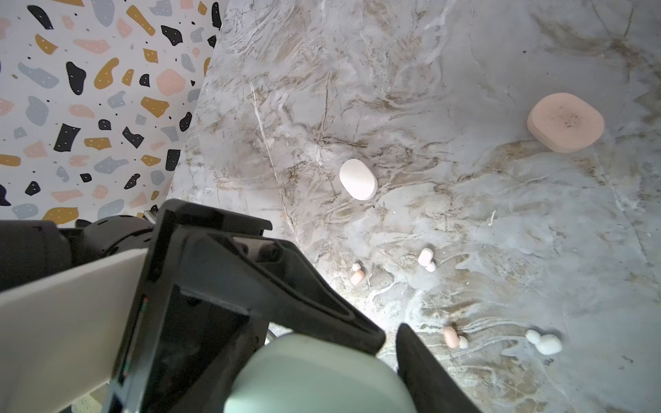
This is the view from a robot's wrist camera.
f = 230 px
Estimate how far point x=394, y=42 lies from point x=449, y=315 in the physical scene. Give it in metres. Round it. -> 0.36 metres
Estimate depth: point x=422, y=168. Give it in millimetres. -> 307 millimetres
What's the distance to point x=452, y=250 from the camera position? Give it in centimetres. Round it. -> 28 centimetres
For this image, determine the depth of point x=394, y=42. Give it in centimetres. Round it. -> 34 centimetres
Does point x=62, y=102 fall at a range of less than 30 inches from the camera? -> yes
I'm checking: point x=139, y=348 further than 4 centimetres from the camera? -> yes
